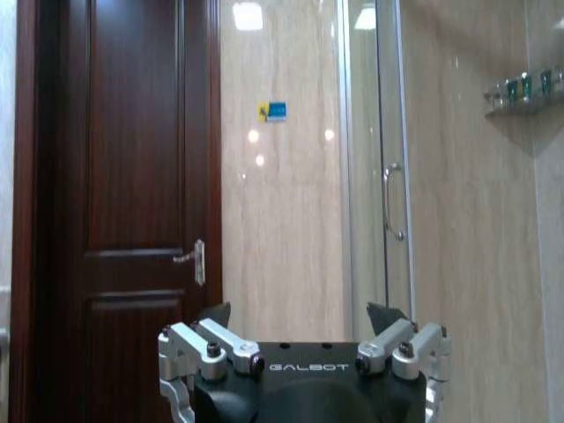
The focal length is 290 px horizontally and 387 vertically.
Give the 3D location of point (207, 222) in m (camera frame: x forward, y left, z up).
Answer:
(1.142, 0.316, -0.024)

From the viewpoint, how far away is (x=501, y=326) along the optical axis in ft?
3.918

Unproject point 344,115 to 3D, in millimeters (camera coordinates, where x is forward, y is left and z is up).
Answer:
(1197, -246, 313)

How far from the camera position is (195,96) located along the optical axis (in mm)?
1278

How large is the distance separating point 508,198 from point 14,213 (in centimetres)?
204.5

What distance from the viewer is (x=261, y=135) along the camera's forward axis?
1193mm

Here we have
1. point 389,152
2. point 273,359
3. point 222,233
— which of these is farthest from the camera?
point 222,233

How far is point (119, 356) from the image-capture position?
119.7 centimetres

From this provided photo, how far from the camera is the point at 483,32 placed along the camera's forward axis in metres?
1.278

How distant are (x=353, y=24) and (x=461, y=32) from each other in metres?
0.507

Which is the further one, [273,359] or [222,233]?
[222,233]

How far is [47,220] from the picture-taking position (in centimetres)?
116.5

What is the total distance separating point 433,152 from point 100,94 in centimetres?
148.4

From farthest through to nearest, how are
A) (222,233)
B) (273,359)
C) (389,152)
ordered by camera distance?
(222,233), (389,152), (273,359)

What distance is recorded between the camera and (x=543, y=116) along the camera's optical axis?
119.6cm

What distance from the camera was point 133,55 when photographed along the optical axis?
4.181ft

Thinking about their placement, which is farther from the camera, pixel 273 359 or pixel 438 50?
pixel 438 50

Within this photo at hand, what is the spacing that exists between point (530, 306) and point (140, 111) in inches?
71.61

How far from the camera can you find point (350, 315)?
1130 mm

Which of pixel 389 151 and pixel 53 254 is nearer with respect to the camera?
pixel 389 151

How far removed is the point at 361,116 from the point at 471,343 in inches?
33.49

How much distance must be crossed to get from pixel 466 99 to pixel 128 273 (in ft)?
5.239

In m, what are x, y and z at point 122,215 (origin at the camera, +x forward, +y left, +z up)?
(1.231, 0.717, -0.003)
